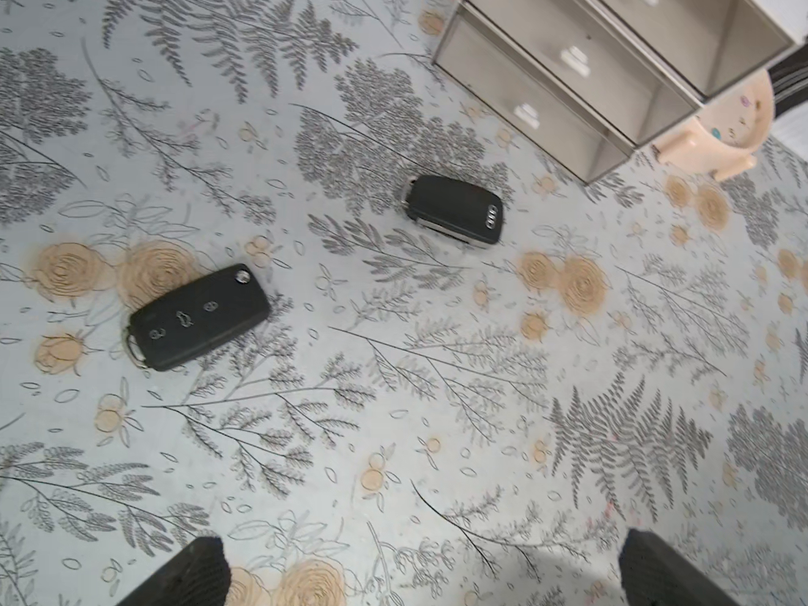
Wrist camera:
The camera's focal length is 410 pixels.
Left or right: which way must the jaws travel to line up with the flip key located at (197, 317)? Left.
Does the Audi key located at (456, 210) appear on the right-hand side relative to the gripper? Yes.
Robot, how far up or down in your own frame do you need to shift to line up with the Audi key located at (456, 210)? Up 26mm.
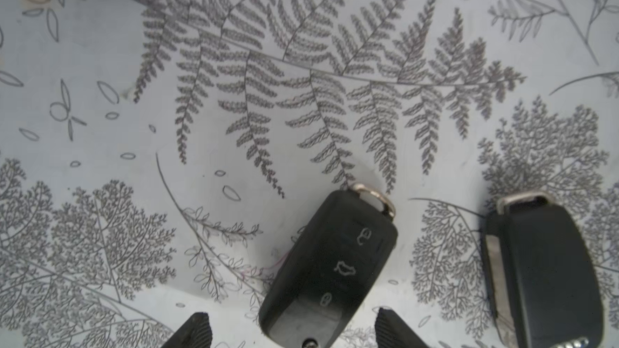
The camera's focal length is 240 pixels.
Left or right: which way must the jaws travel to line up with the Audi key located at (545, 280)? Right.
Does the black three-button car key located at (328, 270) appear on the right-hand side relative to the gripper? Yes.
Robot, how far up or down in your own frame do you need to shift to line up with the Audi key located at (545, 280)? Up 17mm.
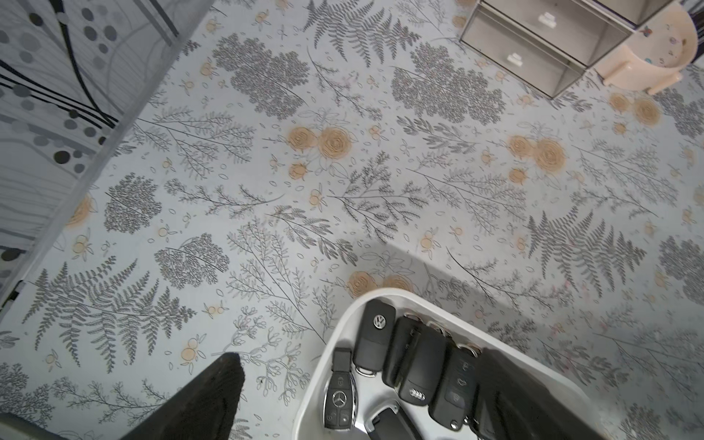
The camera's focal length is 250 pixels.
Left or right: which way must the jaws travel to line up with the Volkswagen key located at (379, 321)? Right.
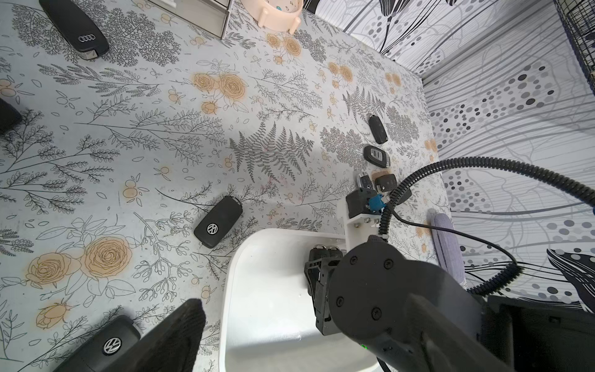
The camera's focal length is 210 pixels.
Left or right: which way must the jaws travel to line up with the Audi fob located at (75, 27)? Left.
